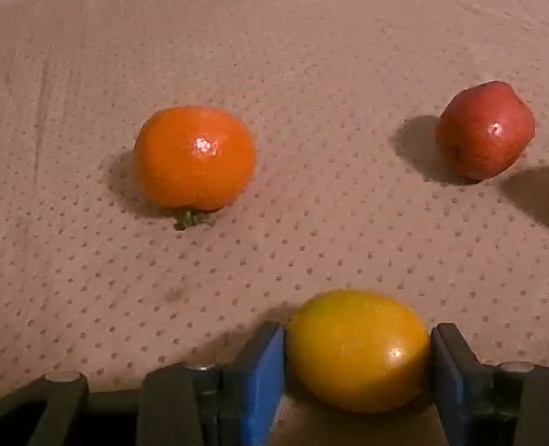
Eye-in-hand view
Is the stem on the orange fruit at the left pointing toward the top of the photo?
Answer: No, it points toward the bottom.
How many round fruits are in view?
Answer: Three.
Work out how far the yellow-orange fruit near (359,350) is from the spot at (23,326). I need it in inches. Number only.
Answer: 4.7
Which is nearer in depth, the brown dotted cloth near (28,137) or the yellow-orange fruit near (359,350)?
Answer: yellow-orange fruit
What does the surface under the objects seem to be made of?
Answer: Fabric with small dots.
